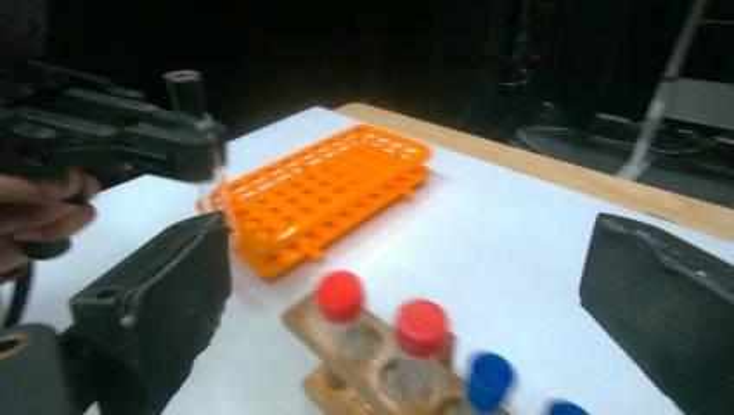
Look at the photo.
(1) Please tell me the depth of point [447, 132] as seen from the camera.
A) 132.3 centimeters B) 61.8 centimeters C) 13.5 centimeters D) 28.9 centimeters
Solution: B
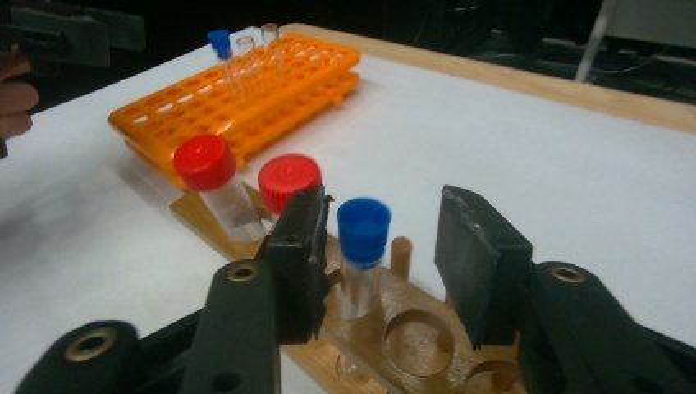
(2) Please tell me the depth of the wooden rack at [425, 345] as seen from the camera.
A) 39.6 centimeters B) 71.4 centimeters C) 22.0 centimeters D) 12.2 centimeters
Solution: D
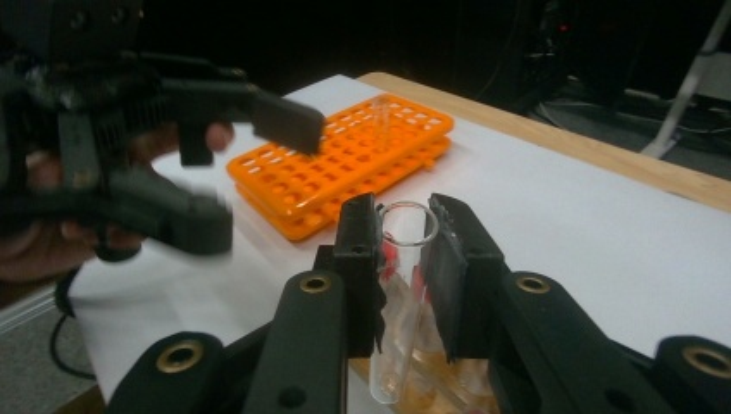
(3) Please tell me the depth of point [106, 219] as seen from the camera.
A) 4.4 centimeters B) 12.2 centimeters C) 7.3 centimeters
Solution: B
